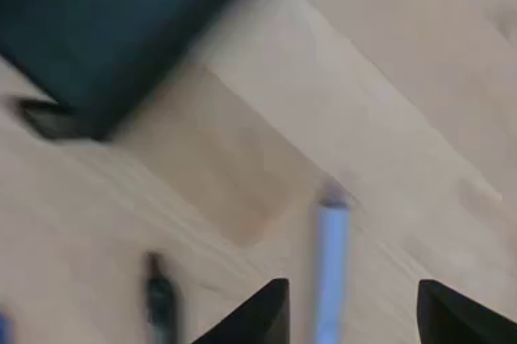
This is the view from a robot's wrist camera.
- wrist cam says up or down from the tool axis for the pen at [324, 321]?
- Move down in the image.
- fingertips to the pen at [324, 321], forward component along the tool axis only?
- About 3.1 inches along the axis.
